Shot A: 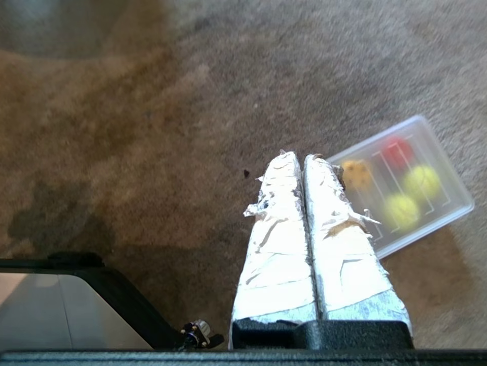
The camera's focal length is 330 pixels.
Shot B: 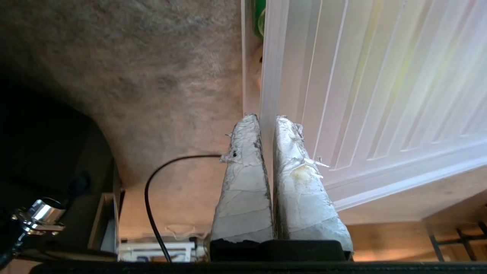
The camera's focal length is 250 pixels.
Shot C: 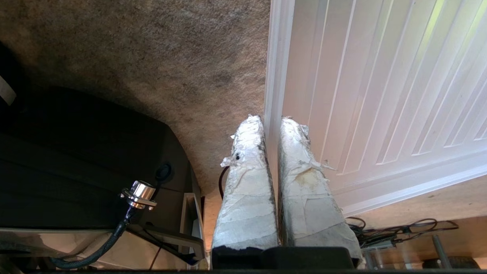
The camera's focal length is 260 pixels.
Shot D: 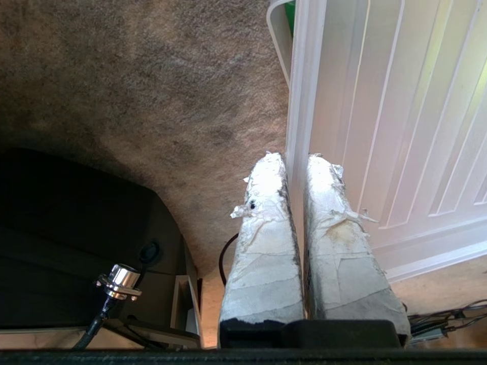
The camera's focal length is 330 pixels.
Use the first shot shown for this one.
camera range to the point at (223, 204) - 0.619 m
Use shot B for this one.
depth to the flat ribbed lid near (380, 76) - 0.208 m
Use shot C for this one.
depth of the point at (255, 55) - 0.368 m
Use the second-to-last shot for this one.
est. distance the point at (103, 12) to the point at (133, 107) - 0.171 m
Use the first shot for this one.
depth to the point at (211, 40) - 0.671 m
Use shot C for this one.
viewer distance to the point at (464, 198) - 0.881 m
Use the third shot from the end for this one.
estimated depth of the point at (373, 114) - 0.222 m
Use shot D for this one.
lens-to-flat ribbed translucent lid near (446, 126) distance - 0.186 m
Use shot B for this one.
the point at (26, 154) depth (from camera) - 0.272 m
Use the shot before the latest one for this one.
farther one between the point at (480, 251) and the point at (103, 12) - The point at (480, 251)
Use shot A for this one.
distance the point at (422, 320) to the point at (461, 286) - 0.095 m
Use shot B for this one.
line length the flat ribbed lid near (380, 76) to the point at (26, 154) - 0.373 m
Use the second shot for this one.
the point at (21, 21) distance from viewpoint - 0.262 m
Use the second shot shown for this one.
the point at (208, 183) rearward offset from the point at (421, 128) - 0.425 m
